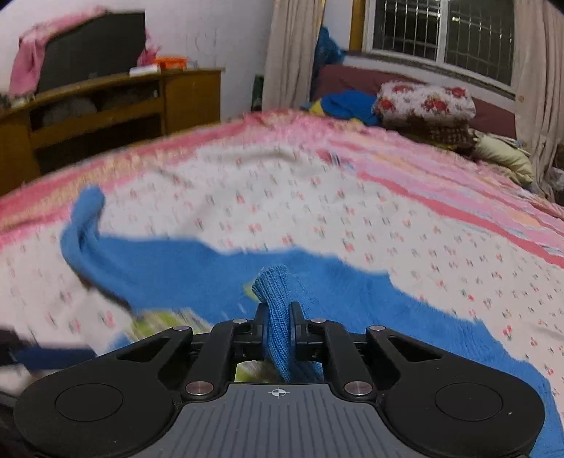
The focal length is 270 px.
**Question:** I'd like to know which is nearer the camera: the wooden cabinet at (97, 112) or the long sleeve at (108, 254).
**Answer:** The long sleeve

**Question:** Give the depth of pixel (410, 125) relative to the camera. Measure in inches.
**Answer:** 52.1 inches

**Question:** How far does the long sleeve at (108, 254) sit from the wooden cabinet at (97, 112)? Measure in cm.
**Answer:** 95.9 centimeters

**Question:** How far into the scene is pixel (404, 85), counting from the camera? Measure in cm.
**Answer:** 133.8 centimeters

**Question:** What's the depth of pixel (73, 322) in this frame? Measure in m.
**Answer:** 0.174 meters

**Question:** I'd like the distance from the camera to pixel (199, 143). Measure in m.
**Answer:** 0.665 meters

